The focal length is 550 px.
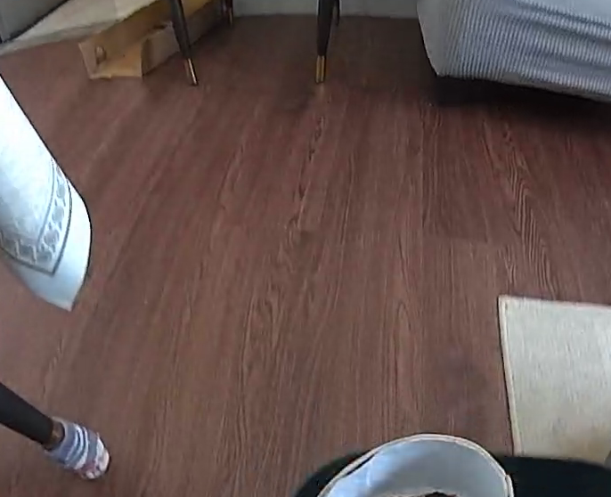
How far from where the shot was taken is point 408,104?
3.683ft

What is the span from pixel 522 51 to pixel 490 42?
0.202ft

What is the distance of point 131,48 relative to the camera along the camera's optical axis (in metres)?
1.38

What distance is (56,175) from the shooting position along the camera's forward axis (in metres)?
0.34

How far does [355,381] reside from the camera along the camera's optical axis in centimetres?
64.9

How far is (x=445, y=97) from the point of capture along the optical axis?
3.746 feet

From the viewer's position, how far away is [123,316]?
753 mm

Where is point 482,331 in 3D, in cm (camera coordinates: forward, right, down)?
(68.9, 23.2, 10.6)

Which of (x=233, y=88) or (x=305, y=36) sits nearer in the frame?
(x=233, y=88)

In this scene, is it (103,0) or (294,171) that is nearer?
(294,171)

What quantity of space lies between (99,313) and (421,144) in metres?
0.63

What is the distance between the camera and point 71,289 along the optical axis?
1.213ft

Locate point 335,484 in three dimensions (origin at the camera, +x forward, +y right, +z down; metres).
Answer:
(0.111, 0.006, 0.051)

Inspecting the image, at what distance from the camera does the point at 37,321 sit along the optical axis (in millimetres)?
764

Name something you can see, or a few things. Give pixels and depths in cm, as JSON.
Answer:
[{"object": "grey armchair", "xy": [610, 7], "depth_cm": 80.9}]

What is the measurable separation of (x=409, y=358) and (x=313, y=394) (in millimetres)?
129

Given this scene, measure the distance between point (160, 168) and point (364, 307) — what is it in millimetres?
507

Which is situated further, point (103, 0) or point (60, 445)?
point (103, 0)
